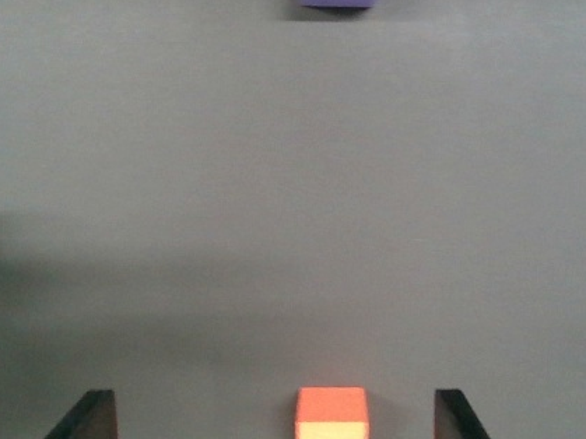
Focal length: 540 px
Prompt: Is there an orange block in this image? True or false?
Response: true

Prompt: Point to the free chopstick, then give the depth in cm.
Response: I don't see the free chopstick anywhere in the frame.

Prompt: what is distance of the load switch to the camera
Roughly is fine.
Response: I'd need a view that shows the load switch, and this one doesn't.

